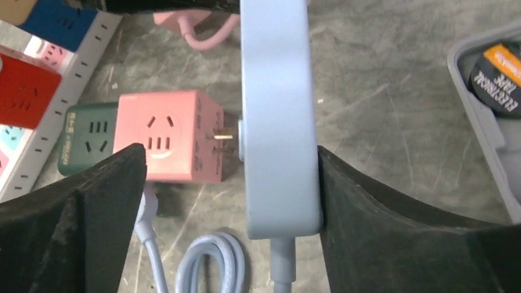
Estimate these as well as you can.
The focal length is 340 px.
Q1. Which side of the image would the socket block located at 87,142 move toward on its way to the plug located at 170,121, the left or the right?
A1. right

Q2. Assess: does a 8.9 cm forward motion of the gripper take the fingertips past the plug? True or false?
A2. true

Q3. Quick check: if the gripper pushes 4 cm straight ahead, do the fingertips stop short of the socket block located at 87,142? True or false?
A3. true

